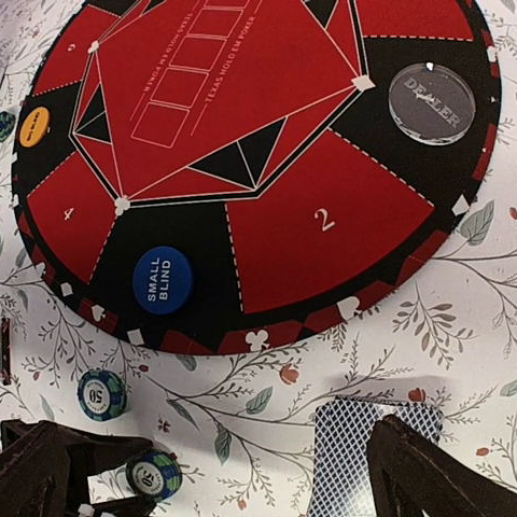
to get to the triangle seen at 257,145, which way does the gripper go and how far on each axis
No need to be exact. 1 inch right, then 2 inches up, then 8 inches forward
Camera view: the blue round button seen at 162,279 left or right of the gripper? left
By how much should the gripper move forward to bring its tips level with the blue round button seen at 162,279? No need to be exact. 6 inches
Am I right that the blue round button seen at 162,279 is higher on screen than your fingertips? yes
